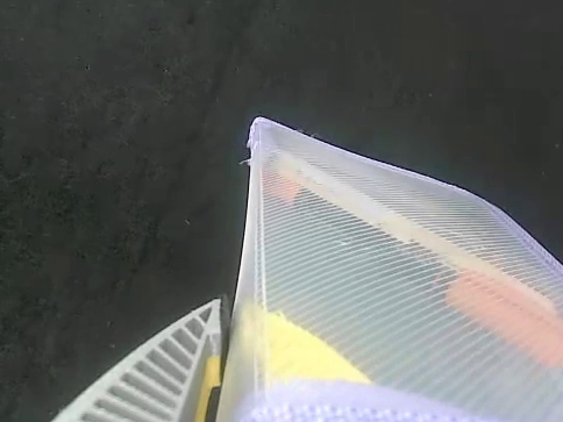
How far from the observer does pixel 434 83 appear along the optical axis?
0.268 meters

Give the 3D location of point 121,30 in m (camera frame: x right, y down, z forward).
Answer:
(-0.073, -0.083, 0.247)

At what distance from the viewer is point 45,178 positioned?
240mm

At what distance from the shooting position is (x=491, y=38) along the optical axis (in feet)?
0.894

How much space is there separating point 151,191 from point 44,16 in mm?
91

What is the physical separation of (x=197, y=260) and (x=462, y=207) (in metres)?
0.129

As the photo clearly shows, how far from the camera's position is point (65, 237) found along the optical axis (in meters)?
0.239

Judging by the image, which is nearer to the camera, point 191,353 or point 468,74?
point 191,353

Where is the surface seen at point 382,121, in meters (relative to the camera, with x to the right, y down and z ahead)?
(0.050, -0.044, 0.264)

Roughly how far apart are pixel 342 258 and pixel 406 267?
3.0 cm

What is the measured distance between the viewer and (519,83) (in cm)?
27.5

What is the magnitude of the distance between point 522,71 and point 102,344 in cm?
24.7

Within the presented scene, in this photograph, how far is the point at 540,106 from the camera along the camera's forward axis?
0.276 m

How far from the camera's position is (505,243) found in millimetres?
255

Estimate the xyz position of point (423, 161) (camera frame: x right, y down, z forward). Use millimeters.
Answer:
(72, -25, 266)

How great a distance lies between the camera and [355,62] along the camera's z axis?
0.862ft

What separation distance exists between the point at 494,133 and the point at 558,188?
4.6cm

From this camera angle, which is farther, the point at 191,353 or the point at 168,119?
the point at 168,119

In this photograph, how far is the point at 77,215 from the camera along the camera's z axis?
24.0 cm

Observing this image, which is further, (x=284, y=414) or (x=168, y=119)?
(x=168, y=119)

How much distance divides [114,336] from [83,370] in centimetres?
2.0
